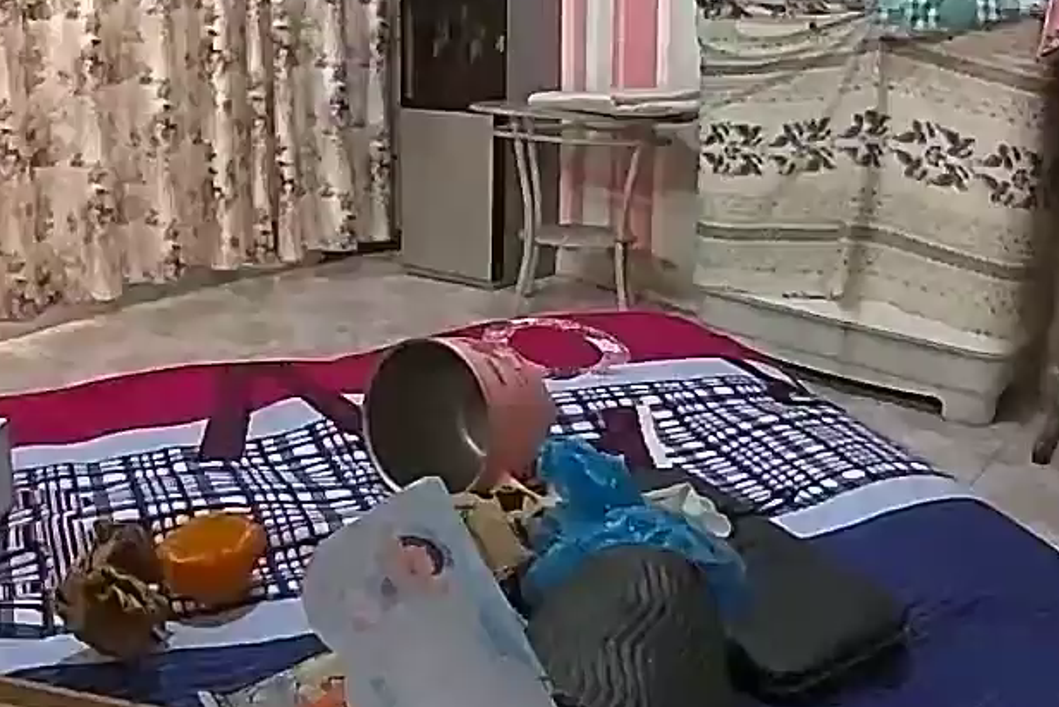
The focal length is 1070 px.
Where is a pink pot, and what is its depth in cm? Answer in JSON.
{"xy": [456, 415], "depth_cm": 49.1}
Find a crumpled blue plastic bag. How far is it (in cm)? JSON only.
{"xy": [614, 508], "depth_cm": 36.0}
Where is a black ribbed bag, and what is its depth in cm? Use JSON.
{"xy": [648, 675], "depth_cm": 28.7}
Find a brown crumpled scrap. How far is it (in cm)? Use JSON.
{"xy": [114, 587], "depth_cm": 36.2}
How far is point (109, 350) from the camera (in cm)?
249.4
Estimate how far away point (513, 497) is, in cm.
41.3
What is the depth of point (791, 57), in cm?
200.3
